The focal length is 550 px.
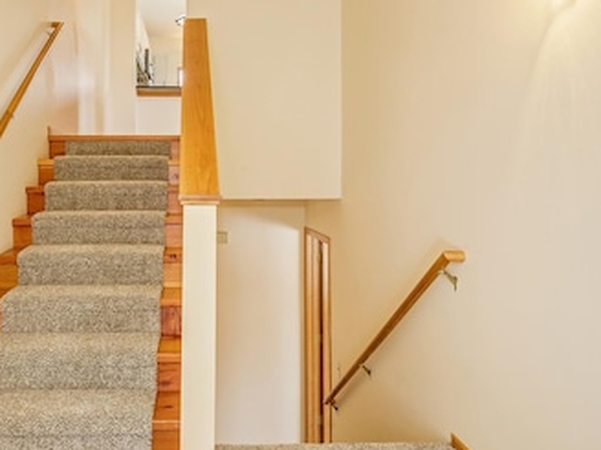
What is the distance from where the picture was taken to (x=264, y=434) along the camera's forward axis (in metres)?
5.30

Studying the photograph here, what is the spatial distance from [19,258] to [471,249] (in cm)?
208

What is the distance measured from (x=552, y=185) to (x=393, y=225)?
1.28 m

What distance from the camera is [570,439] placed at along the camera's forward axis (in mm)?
1739

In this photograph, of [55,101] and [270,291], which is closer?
[55,101]

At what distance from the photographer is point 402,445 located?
7.64ft

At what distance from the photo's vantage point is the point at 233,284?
515cm

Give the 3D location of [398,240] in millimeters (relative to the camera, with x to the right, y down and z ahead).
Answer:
(474, 71, 2943)

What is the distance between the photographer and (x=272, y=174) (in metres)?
3.77

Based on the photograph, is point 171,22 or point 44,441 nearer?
point 44,441

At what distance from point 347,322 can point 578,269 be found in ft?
7.61

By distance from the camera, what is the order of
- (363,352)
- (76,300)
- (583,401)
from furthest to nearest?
(363,352) > (76,300) > (583,401)

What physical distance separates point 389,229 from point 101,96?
160 inches

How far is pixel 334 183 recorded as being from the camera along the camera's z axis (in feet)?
12.6

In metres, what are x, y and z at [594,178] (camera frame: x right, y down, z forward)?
(0.75, -0.13, 1.59)

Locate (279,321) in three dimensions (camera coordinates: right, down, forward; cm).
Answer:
(-23, 89, 524)

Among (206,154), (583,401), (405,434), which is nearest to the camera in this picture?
(583,401)

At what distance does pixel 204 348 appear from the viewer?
1870 millimetres

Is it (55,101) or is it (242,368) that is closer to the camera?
(55,101)

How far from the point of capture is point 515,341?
6.46ft

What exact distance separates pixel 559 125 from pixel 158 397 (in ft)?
5.59

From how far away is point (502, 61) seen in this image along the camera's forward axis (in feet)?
6.48

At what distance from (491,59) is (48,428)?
2.07 metres
